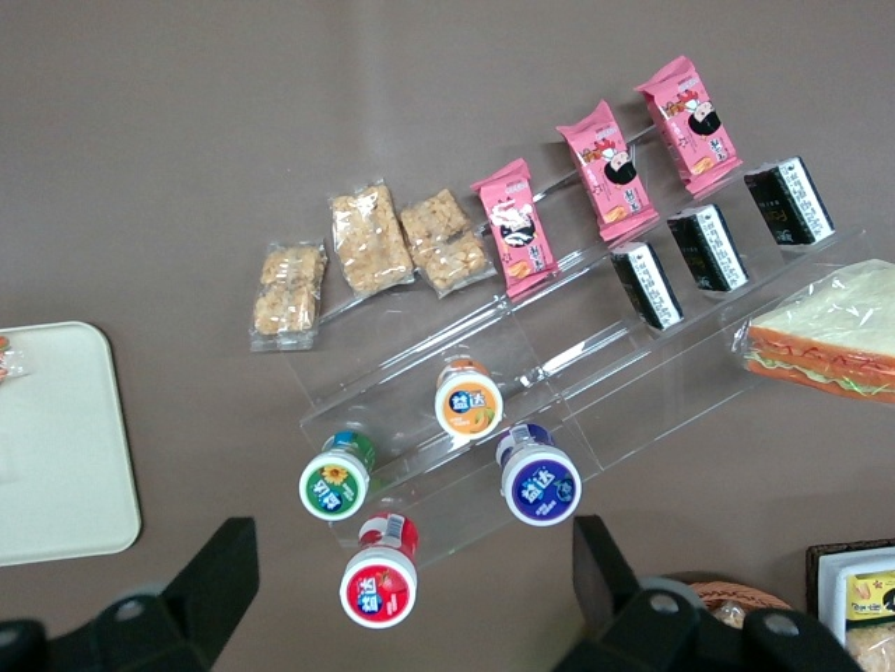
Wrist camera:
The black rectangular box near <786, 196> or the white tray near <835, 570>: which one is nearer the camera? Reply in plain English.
Looks like the black rectangular box.
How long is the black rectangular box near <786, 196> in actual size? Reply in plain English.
Around 7.6 cm, longest side.
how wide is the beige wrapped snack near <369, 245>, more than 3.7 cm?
yes
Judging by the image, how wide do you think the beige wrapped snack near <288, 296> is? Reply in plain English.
Approximately 6.3 cm.
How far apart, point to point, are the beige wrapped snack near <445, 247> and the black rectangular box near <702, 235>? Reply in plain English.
roughly 23.7 cm
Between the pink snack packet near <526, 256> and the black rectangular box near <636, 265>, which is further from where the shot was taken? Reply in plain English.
The pink snack packet is the more distant one.
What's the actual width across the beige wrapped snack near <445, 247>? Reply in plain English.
Somewhere near 6.9 cm.
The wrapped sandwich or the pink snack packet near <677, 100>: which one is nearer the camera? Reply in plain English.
It's the wrapped sandwich.
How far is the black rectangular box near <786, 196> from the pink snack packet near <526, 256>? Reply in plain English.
I get 22.8 cm.
